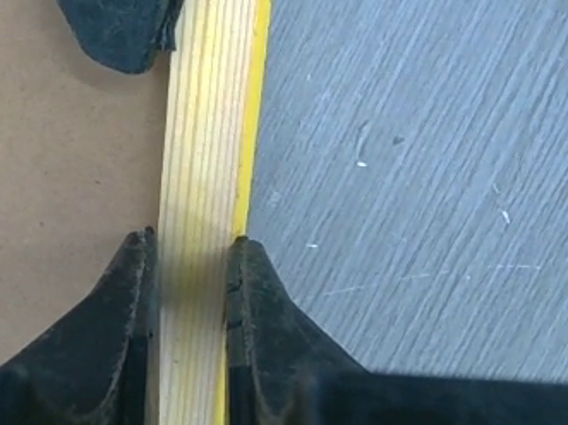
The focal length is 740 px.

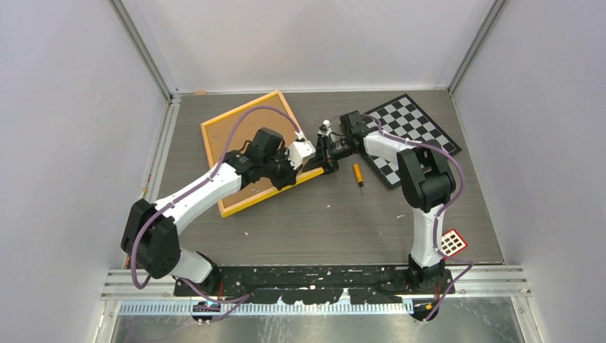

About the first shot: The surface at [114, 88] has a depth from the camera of 6 inches.
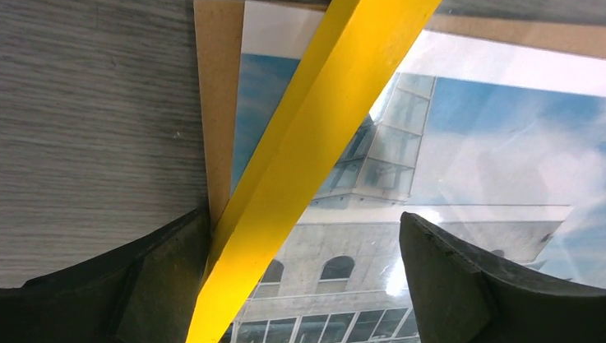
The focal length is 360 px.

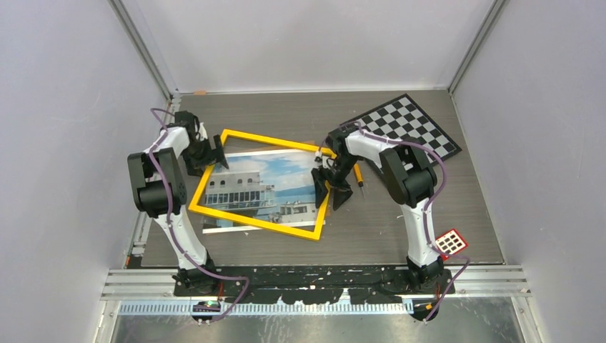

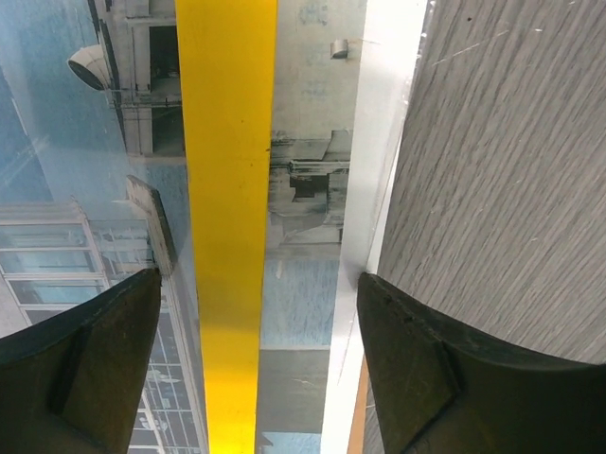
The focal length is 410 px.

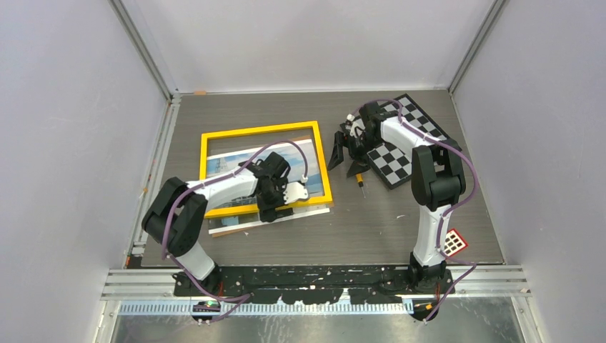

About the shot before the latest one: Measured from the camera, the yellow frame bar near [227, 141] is 4 inches away.
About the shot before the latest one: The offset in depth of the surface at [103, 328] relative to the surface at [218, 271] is -1 inch.
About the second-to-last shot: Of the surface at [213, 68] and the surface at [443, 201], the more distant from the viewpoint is the surface at [443, 201].
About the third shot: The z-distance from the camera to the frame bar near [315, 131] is 4 inches.
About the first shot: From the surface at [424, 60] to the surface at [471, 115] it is 1 inch.
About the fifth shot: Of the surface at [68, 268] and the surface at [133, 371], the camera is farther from the surface at [68, 268].
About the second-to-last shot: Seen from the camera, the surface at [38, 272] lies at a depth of 6 inches.
